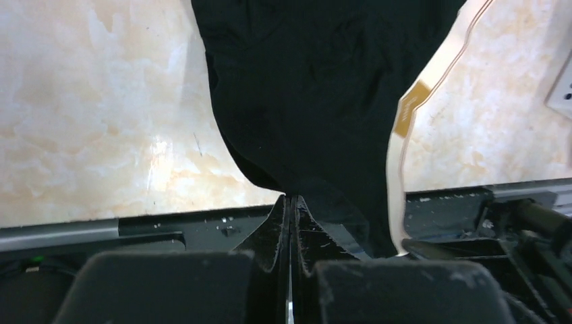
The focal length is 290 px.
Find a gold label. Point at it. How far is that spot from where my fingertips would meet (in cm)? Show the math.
Where the fingertips would meet: at (290, 200), depth: about 14.9 cm
Gold label: at (410, 102), depth: about 29.8 cm
Ahead = object depth - fingertip depth = 29.8 - 14.9 = 14.9 cm
Right of the fingertips: about 12.3 cm
Down from the fingertips: about -8.0 cm
Distance = sqrt(ahead^2 + right^2 + down^2) = sqrt(14.9^2 + 12.3^2 + (-8.0)^2) = 20.9 cm
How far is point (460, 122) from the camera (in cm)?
34.4
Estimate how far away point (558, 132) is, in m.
0.44
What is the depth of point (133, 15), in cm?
18.1
